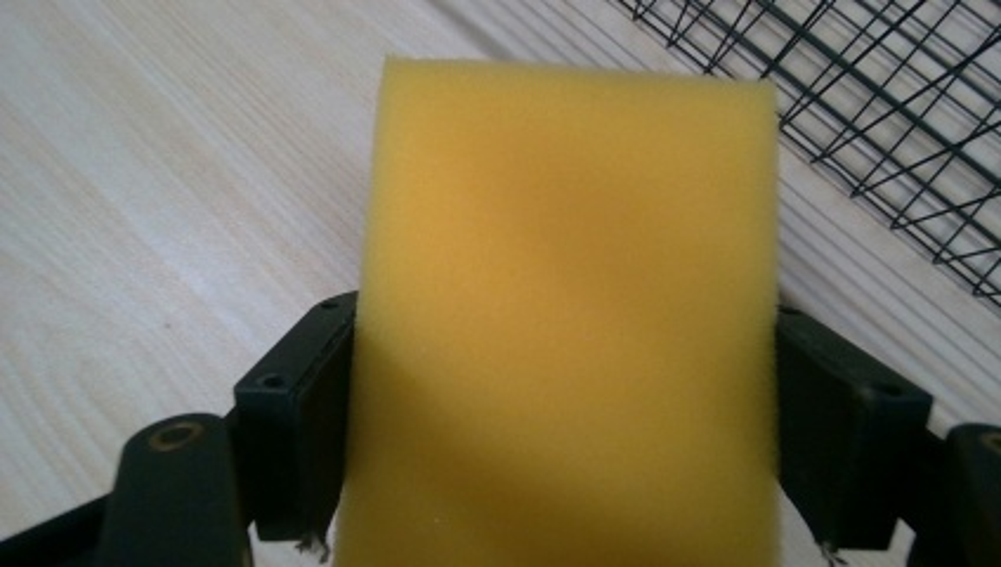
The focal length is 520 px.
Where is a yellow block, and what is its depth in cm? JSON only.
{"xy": [560, 442], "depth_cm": 7.9}
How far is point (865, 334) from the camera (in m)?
0.135
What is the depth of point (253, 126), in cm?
15.2
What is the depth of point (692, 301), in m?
0.082
